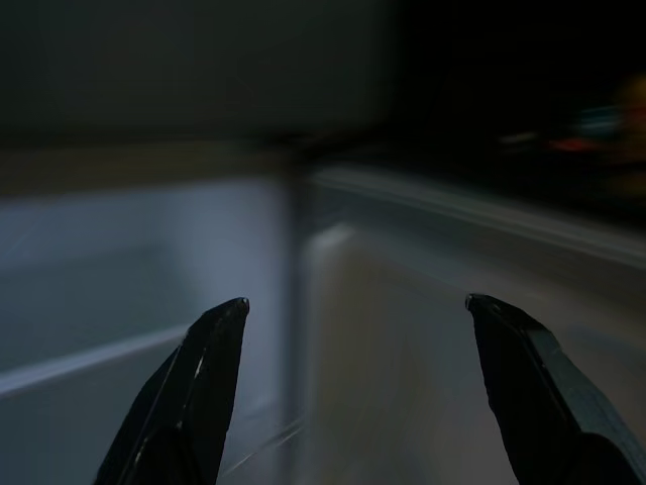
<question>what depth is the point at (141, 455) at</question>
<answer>around 0.064 m</answer>
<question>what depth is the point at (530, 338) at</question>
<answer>around 0.083 m</answer>
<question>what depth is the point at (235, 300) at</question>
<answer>around 0.108 m</answer>
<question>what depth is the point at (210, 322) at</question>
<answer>around 0.093 m</answer>
